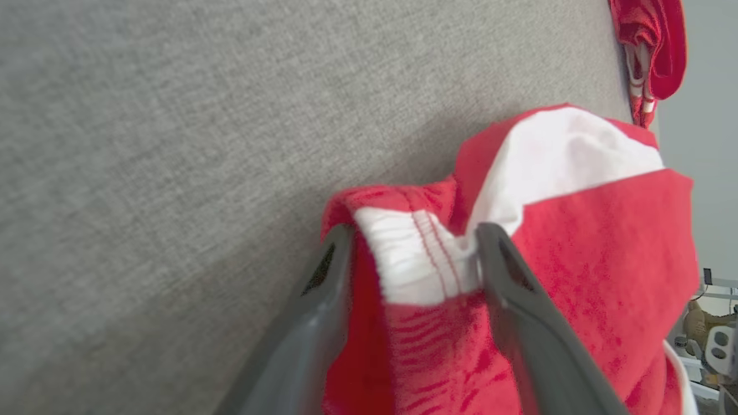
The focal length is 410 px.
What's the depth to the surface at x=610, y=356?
5.2 inches
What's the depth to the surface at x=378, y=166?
5.9 inches
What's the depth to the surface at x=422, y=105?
6.6 inches
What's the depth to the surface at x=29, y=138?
3.5 inches
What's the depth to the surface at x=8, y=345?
3.3 inches
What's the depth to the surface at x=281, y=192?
4.9 inches
